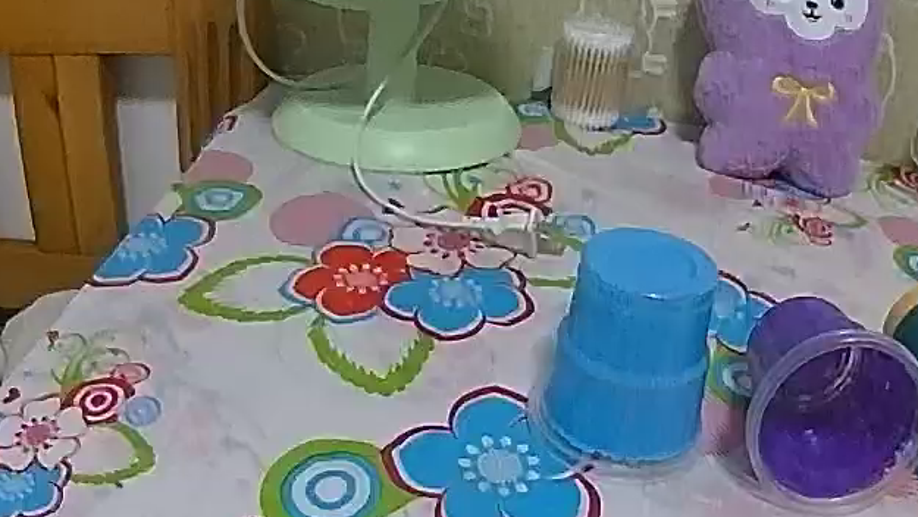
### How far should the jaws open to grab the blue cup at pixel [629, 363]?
~5.8 cm.

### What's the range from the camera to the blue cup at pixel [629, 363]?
~33.4 cm.

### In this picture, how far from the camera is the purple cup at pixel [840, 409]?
~38.3 cm.

